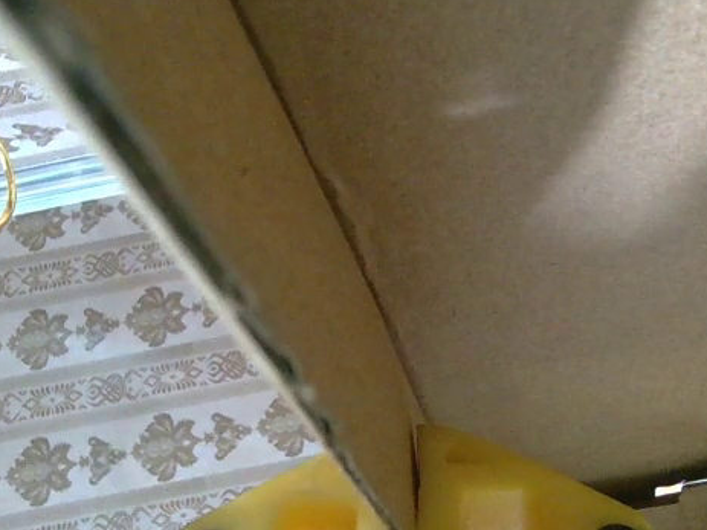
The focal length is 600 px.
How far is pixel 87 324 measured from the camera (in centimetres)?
70.2

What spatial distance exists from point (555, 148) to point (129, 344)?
0.69 meters

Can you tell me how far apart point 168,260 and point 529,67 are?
0.69 meters

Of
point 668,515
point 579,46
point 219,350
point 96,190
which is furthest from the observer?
point 96,190

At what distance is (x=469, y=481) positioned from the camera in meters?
0.07

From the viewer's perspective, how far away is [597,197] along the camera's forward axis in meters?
0.07

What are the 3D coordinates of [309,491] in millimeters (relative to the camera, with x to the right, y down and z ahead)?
(-5, 28, 75)

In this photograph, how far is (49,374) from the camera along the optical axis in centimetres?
69.3

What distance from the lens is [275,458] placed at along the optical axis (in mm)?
638

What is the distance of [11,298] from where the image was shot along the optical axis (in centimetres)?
72.1

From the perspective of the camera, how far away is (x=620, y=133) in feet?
0.22

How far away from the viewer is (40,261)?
729 mm

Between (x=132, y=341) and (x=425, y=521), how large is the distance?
2.217ft

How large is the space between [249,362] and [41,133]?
1.089 ft

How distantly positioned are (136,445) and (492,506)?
658 mm

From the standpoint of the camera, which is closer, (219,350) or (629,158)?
(629,158)

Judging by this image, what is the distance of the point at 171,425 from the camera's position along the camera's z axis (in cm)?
66.1

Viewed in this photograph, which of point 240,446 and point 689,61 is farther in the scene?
point 240,446

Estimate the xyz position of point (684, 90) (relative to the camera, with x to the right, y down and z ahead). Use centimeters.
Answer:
(3.6, -1.9, 6.2)

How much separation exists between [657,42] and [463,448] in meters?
0.06

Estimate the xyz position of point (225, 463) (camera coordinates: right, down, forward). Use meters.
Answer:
(-0.133, 0.206, 0.644)

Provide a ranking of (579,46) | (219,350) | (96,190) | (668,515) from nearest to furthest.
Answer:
(579,46)
(668,515)
(219,350)
(96,190)
